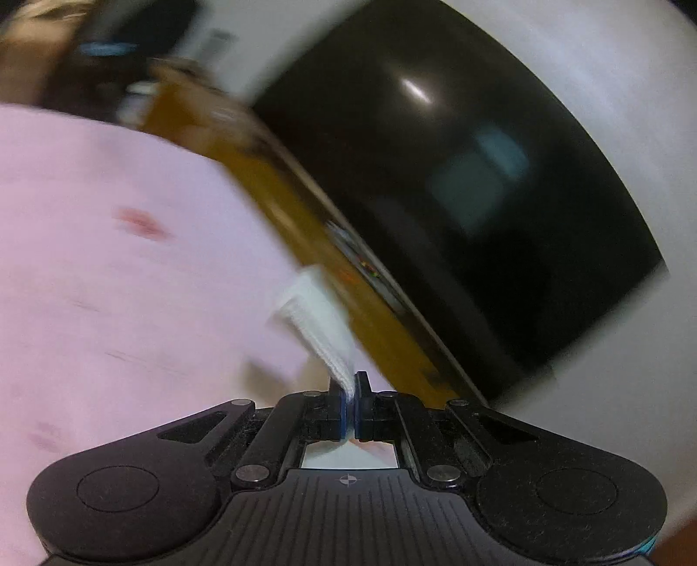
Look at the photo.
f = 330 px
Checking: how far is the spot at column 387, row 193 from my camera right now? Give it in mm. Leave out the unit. 814
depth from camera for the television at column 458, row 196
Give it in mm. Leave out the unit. 762
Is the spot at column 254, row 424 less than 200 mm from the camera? Yes
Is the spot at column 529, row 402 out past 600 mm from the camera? Yes
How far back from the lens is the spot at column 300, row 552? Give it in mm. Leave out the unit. 39
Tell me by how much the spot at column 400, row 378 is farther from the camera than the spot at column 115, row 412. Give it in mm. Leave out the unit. 568
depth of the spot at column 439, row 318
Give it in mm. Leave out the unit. 834
